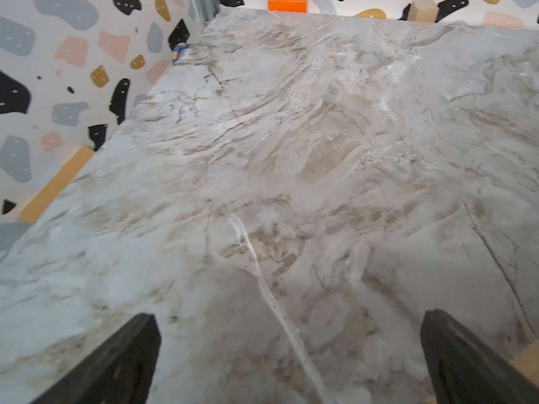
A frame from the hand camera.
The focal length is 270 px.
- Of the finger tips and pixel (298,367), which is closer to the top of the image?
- The finger tips are nearer the top of the image than pixel (298,367).
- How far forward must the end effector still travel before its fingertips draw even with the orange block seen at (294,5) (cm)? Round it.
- 41 centimetres from the fingertips.
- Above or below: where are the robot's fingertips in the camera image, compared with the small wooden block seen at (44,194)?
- The robot's fingertips appear below the small wooden block seen at (44,194) in the camera image.
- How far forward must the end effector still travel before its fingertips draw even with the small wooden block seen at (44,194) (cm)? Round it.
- 16 centimetres from the fingertips.
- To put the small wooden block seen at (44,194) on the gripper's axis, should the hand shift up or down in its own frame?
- In the end effector's frame, pointing straight at the small wooden block seen at (44,194) requires the gripper to move down.
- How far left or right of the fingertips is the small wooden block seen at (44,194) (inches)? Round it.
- 9 inches to the left to line up with the small wooden block seen at (44,194).
